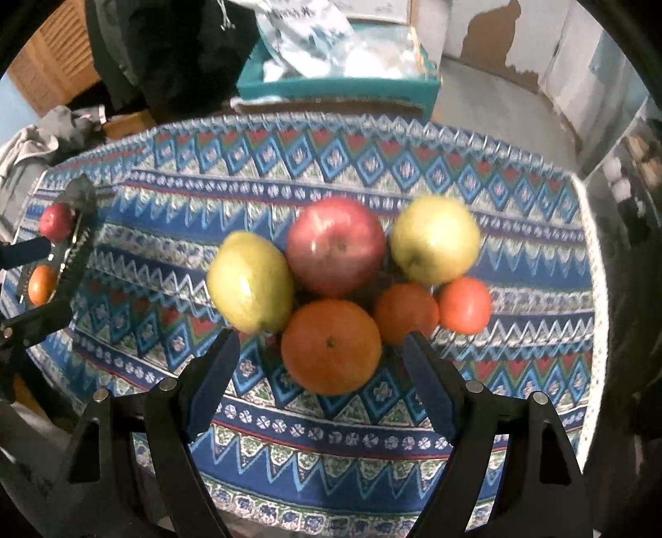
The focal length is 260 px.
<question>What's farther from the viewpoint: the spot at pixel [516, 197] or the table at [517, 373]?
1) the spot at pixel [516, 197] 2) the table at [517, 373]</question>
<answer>1)</answer>
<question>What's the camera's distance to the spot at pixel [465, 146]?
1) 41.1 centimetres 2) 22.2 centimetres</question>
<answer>2)</answer>
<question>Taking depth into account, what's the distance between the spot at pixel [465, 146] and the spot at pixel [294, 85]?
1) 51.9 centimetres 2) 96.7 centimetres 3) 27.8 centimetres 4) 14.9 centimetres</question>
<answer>3)</answer>
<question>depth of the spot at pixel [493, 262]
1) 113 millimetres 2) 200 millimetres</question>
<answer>2)</answer>
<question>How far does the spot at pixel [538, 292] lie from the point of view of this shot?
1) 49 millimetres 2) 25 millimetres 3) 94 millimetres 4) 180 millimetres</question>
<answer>4)</answer>
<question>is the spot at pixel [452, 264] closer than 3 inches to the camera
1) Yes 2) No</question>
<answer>2)</answer>
